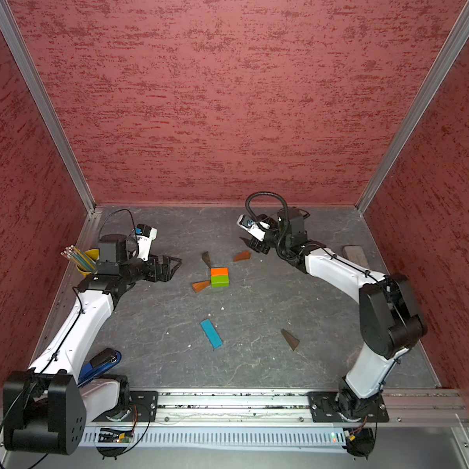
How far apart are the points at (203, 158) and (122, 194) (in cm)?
40.9
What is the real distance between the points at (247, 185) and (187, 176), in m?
0.25
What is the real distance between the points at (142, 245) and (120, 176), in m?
0.52
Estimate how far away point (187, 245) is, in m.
1.10
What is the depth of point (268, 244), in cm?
81.8
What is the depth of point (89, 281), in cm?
59.2
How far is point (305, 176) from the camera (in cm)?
113.6
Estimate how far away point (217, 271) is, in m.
0.99
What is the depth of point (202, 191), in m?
1.20
